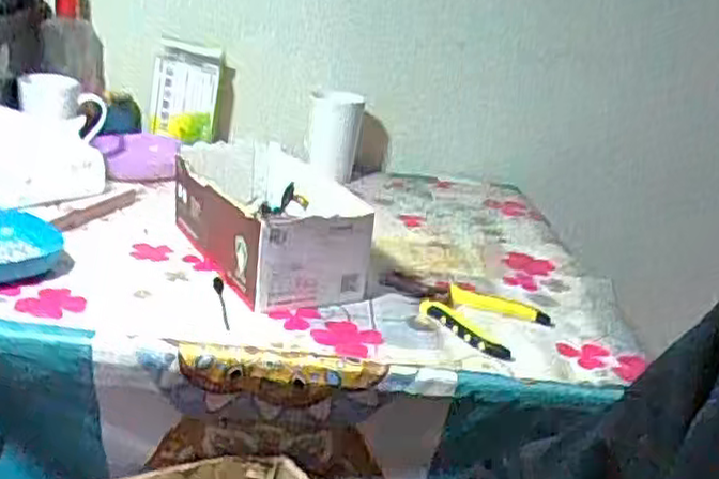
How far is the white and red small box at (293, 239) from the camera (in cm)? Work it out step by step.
Edge pixels: (176, 224), (374, 224)
Physical size ≈ 21.5 cm
Size in the image = 374 − 176 = 198 px
Focal length ≈ 790 px
Distance from the camera = focal length × physical size / size in the image = 790 × 21.5 / 198 = 85.8 cm
